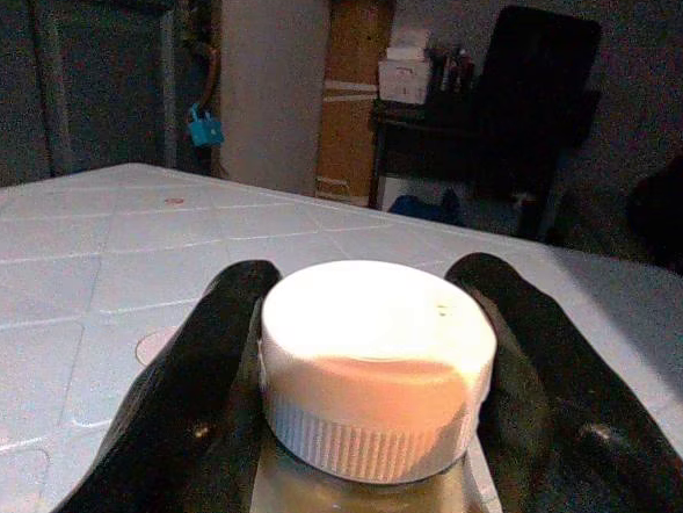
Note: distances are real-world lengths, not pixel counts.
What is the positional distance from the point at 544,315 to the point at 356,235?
0.469 m

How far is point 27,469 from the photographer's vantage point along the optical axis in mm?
210

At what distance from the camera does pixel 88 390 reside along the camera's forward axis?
0.259 meters

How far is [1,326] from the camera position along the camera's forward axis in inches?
12.02

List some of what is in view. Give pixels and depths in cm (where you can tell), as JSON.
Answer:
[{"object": "white ribbed cap", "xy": [378, 345], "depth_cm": 6.8}, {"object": "tall cardboard box", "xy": [349, 89]}]

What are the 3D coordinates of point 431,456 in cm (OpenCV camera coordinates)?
(1.3, 2.8, 6.8)

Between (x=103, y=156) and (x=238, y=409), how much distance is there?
2.446ft

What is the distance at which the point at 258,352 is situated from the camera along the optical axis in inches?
2.91

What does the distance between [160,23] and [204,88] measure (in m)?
0.141

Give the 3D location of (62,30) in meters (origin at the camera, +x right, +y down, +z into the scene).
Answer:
(-0.360, -0.290, 0.592)

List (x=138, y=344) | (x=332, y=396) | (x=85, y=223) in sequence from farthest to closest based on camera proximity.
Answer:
(x=85, y=223) > (x=138, y=344) > (x=332, y=396)

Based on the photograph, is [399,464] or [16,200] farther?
[16,200]

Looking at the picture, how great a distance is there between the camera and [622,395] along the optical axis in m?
0.063

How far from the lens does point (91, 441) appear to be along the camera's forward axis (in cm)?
22.6

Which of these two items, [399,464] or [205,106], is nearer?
[399,464]

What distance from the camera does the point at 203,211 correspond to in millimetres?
558

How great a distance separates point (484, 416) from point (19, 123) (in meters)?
0.669

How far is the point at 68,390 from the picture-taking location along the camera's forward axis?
25.7 centimetres
